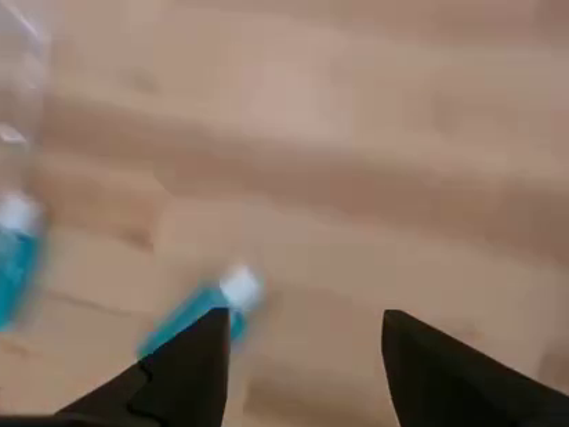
how far to the white cap at (240,285) from the fingertips 6.6 inches in a straight line.
